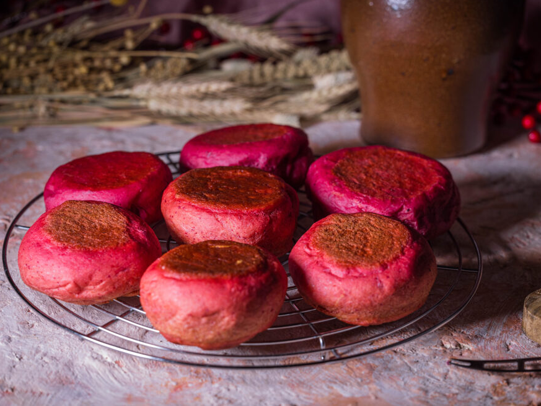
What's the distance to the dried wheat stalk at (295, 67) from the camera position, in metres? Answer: 0.802
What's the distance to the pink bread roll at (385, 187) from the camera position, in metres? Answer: 0.546
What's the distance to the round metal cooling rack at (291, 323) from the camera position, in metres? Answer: 0.496
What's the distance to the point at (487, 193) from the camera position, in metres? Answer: 0.654
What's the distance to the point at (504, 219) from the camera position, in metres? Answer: 0.614
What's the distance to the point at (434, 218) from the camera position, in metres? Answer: 0.546
